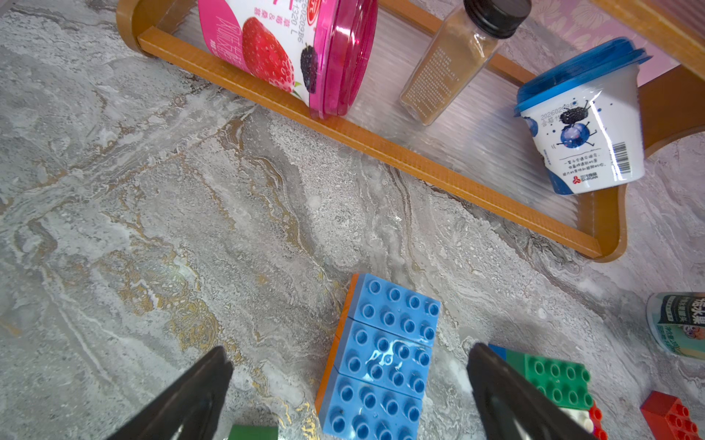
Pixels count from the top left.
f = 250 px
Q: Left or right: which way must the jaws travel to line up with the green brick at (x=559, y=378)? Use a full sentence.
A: Aligning the TCP with the green brick at (x=559, y=378) requires a shift to the right.
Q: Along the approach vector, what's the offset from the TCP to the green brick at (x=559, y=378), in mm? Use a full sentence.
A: Moving straight along its axis, the tool tip reaches the level of the green brick at (x=559, y=378) after 60 mm.
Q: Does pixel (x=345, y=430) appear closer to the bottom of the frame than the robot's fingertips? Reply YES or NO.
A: YES.
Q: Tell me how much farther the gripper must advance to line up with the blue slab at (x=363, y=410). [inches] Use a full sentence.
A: Along where the gripper points, the separation between its tips and the blue slab at (x=363, y=410) is 1.0 in.
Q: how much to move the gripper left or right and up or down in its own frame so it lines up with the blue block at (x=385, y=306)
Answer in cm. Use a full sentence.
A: Aligning the claw with the blue block at (x=385, y=306) in the end effector's frame takes 2.6 cm right and 4.6 cm down.
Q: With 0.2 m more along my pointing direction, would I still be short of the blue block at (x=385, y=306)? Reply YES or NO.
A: NO
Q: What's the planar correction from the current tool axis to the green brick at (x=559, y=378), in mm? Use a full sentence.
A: To center the green brick at (x=559, y=378) on the tool axis, the gripper moves 169 mm right and 111 mm down.
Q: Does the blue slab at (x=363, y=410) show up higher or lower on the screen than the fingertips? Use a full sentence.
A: In the photo, the blue slab at (x=363, y=410) appears lower than the fingertips.
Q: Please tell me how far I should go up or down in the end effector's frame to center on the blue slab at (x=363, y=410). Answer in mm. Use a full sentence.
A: The TCP, moving up or down in the tool frame to center on the blue slab at (x=363, y=410), needs to go 87 mm down.
